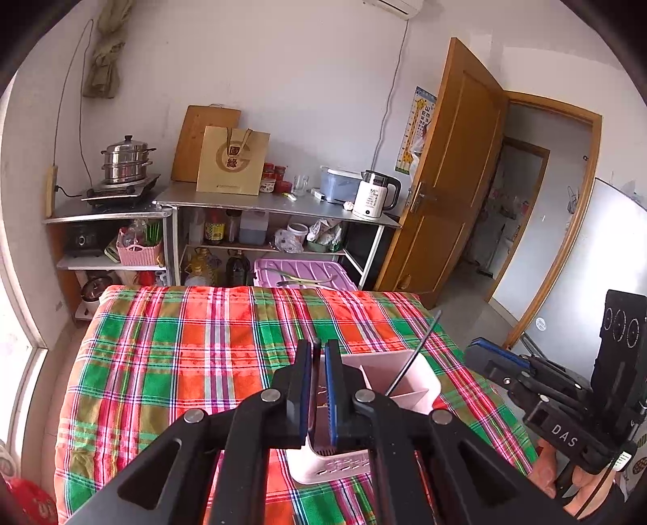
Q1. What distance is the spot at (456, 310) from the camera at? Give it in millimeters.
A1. about 2173 millimeters

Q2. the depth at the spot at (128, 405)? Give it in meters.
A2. about 0.231 meters

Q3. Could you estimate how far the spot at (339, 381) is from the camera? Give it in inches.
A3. about 3.4 inches

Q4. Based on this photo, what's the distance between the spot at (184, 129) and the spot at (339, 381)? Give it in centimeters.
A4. about 146.1 centimeters

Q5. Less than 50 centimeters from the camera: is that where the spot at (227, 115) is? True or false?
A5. false

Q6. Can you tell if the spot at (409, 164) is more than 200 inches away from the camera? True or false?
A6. false

